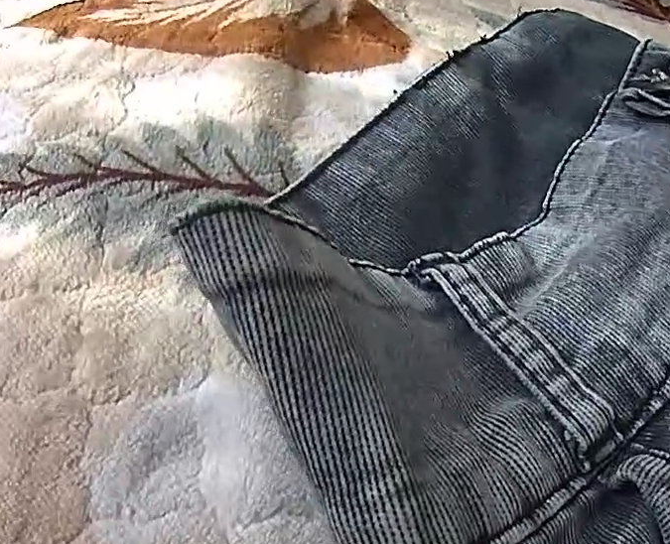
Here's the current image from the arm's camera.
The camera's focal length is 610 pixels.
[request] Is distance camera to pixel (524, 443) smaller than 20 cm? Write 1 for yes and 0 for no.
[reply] 1
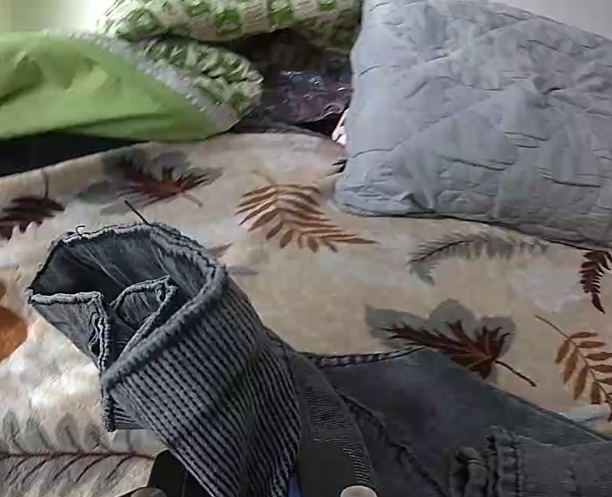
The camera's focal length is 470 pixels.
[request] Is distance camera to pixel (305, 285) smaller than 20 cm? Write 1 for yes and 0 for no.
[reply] 0
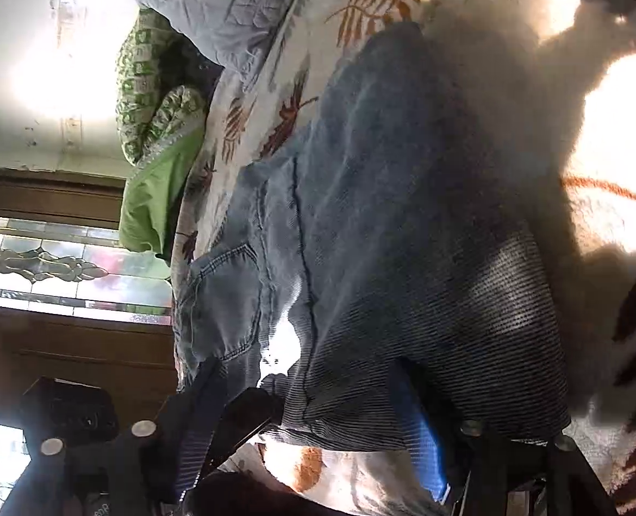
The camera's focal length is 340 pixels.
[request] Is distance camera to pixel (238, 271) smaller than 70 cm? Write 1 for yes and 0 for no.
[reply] 1
